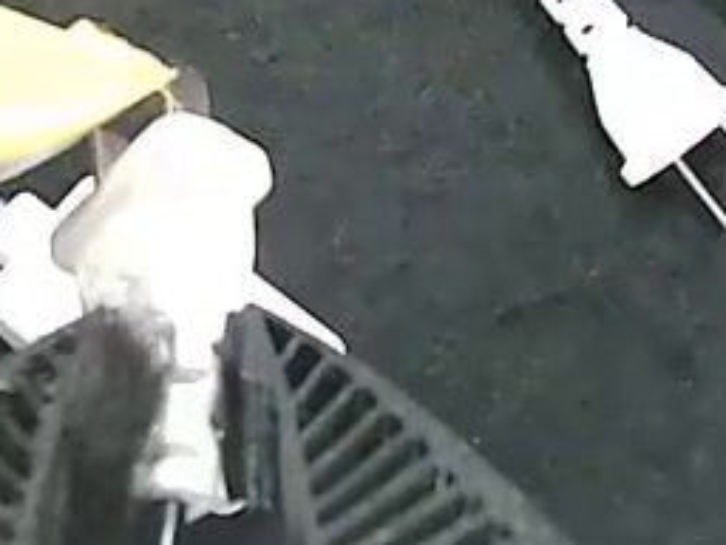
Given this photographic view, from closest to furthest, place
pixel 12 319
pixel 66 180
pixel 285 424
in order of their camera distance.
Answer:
pixel 285 424 < pixel 12 319 < pixel 66 180

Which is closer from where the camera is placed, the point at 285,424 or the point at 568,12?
the point at 285,424

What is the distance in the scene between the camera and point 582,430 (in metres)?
0.218

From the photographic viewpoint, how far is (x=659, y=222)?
0.232 meters

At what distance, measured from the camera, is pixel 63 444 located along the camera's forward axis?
0.103 meters

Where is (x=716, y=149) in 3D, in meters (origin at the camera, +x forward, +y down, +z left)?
(0.238, -0.023, -0.064)

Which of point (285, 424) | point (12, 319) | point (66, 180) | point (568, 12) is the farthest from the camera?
point (568, 12)

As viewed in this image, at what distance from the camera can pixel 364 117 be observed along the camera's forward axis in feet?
0.731

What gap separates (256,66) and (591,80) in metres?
0.062

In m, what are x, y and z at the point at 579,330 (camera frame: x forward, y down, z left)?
(0.222, 0.010, -0.037)

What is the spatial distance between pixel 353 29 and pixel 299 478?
0.134m

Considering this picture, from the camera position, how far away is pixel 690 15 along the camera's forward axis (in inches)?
9.64

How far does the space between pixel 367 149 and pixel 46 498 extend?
0.433 ft

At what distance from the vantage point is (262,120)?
0.218 metres

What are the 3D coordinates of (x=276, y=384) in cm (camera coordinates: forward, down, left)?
(11.6, 1.0, 0.8)

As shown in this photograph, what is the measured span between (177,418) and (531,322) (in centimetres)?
11.4

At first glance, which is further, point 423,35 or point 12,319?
point 423,35

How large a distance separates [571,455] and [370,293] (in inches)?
1.65

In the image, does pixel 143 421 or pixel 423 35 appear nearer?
pixel 143 421

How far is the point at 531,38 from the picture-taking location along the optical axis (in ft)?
0.771

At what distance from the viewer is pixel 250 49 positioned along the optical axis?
0.723 ft

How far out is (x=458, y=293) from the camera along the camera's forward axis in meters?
0.219

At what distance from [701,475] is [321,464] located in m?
0.129
